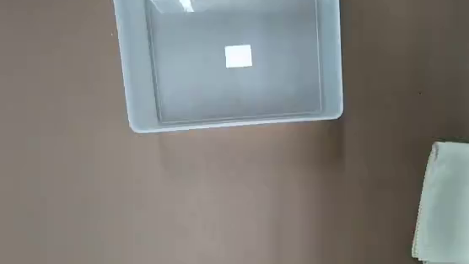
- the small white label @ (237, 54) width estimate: 1.8 inches
